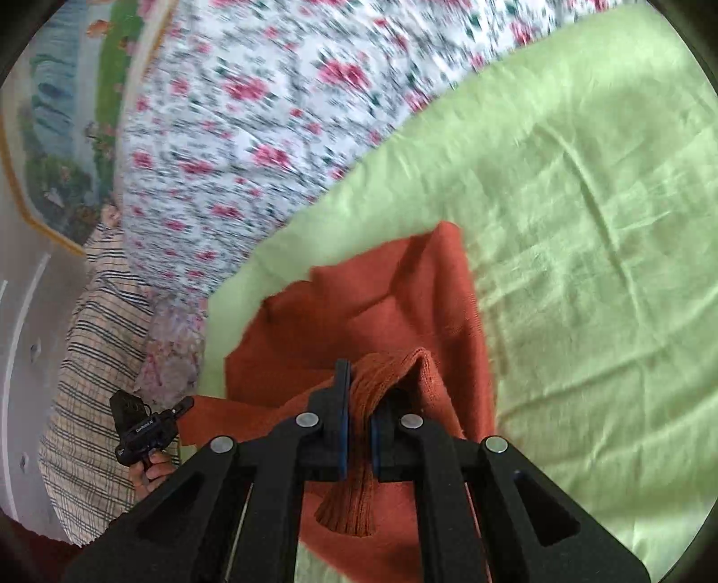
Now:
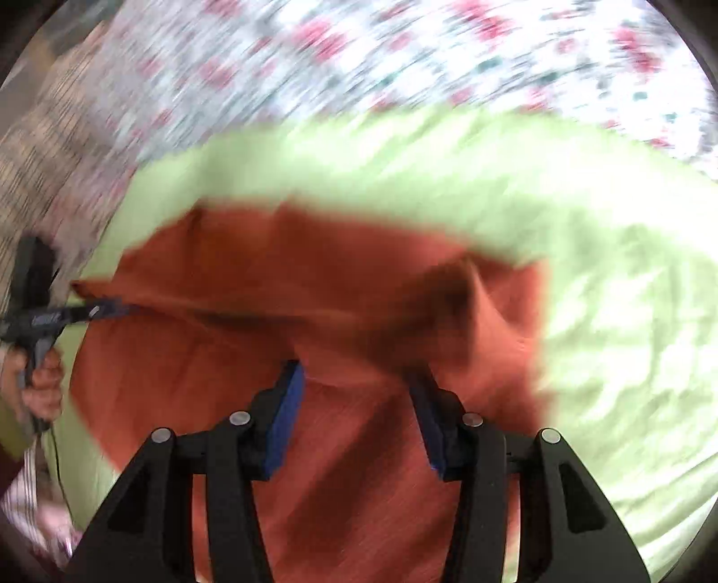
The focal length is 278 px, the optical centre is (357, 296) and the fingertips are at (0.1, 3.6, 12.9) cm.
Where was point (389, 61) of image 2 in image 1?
[320, 143]
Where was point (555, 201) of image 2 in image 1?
[463, 162]
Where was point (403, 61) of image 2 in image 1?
[328, 138]
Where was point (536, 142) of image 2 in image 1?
[432, 130]
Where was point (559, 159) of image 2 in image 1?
[453, 128]
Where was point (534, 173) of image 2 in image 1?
[442, 153]
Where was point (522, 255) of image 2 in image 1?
[441, 224]
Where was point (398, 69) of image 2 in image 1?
[329, 145]
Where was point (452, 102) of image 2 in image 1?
[374, 143]
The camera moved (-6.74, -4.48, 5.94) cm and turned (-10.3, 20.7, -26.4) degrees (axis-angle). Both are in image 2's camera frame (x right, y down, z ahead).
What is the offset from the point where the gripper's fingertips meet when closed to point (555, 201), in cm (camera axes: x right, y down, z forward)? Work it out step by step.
Same point in image 1: (463, 162)
Lens distortion: too large to triangulate
Depth by eye ≈ 13.5 cm
Right of the camera ≈ 12.5 cm
Down from the camera ≈ -6.0 cm
Offset = (right, down, depth) − fingertips = (12.5, -6.0, 13.5) − (0.1, 3.6, 12.9) = (12.4, -9.6, 0.6) cm
Would the fingertips close on that exact spot? no
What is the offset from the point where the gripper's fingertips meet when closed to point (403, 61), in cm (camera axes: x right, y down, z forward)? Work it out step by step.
Same point in image 1: (328, 138)
Lens distortion: too large to triangulate
Depth by eye ≈ 16.6 cm
Right of the camera ≈ 3.8 cm
Down from the camera ≈ -19.5 cm
Offset = (right, down, depth) − fingertips = (3.8, -19.5, 16.6) − (0.1, 3.6, 12.9) = (3.7, -23.1, 3.7) cm
Would the fingertips close on that exact spot? no
